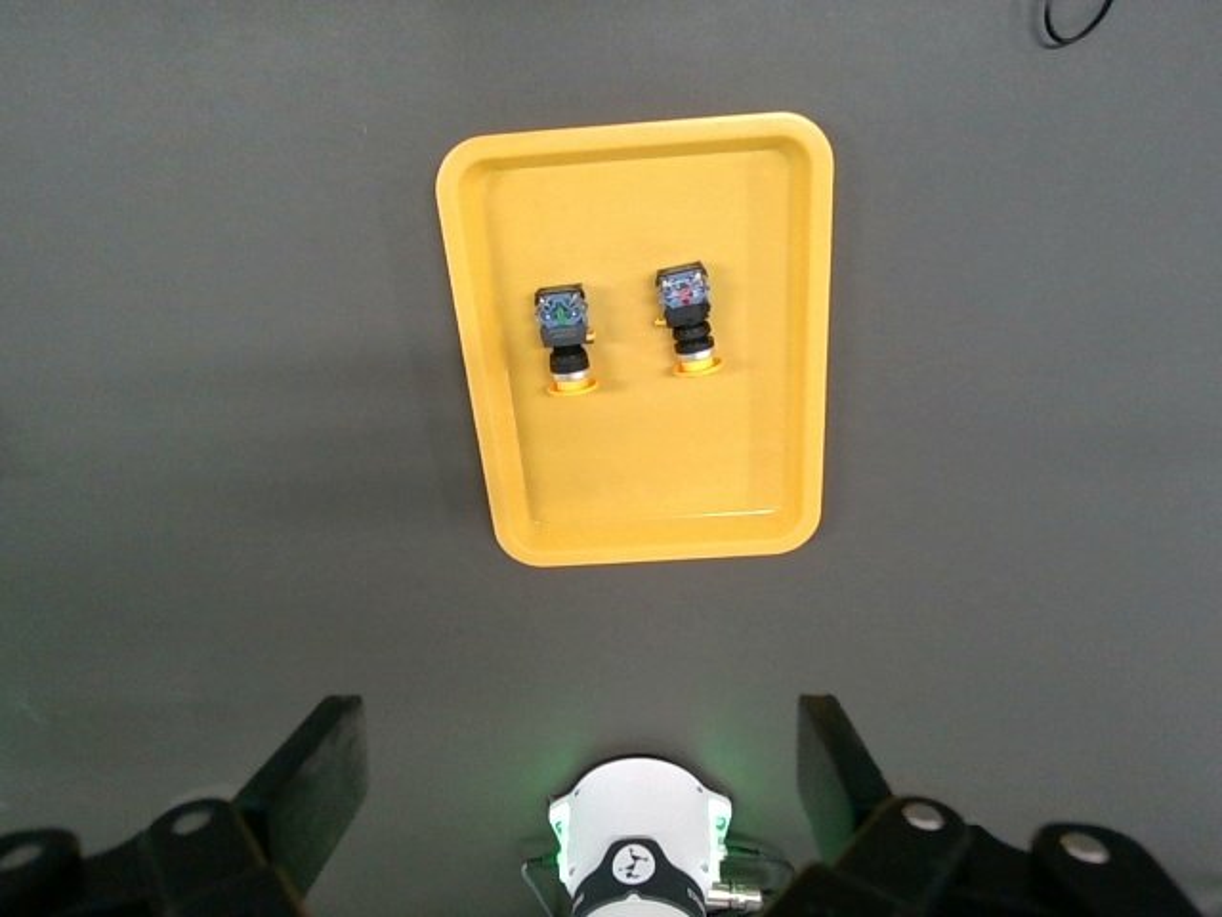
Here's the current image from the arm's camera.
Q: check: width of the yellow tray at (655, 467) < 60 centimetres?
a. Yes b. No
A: a. Yes
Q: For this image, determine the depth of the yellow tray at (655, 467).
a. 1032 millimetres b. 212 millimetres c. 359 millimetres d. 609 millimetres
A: d. 609 millimetres
